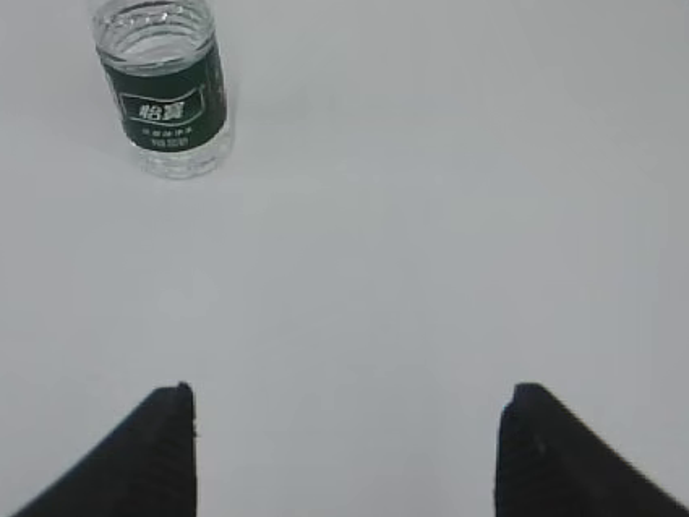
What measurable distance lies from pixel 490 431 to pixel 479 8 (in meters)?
0.32

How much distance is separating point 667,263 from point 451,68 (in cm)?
18.5

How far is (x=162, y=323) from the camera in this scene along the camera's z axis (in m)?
0.39

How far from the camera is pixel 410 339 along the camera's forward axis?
1.277 feet

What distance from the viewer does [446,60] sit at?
0.52 m

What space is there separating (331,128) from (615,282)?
0.608 ft

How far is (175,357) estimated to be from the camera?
380 mm

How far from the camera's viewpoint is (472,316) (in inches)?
15.70

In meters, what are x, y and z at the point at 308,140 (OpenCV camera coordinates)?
(-0.021, -0.070, 0.471)

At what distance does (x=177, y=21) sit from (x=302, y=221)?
0.12m

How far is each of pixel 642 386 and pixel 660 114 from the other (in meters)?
0.20

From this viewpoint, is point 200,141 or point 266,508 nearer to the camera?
point 266,508

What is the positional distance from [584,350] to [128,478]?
1.085ft

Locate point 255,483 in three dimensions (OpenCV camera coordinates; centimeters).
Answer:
(-3.8, 9.7, 34.4)

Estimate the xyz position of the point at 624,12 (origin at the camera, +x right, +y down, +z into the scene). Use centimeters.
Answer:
(19.5, -17.1, 55.2)

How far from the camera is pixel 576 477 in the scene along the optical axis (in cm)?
8.8

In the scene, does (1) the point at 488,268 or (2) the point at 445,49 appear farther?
(2) the point at 445,49

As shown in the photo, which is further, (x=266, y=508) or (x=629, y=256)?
(x=629, y=256)

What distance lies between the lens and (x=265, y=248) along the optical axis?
421mm

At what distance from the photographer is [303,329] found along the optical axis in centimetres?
39.1

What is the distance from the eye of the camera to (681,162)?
1.529 feet
